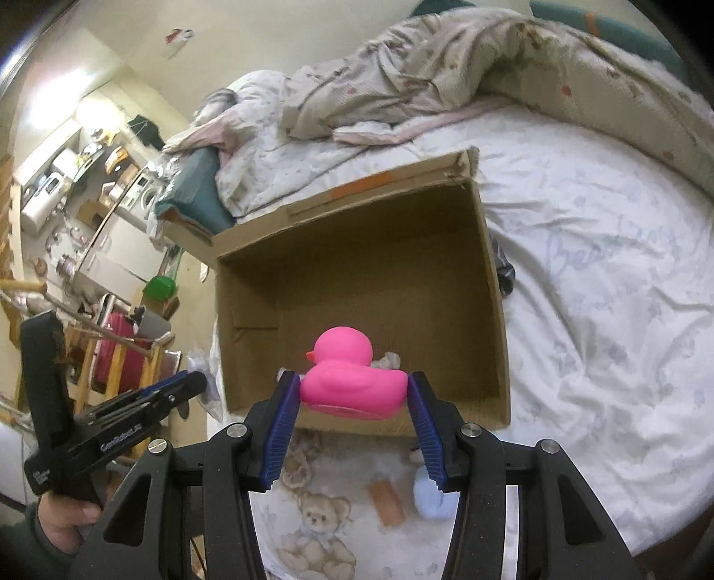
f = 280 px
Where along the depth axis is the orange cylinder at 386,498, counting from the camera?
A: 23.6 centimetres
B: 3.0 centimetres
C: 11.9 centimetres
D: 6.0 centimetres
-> A
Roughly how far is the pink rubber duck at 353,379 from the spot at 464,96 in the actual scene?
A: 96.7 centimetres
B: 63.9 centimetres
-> B
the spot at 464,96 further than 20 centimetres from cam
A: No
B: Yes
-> B
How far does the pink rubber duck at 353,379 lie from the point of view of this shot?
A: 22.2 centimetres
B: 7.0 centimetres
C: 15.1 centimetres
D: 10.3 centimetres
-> D
